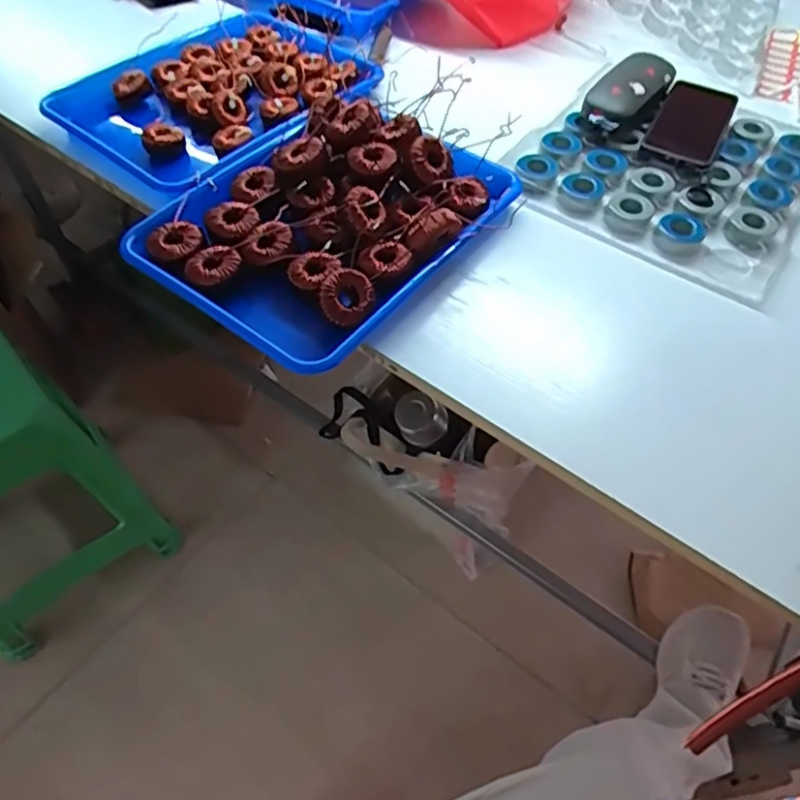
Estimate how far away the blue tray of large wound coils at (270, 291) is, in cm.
58.6
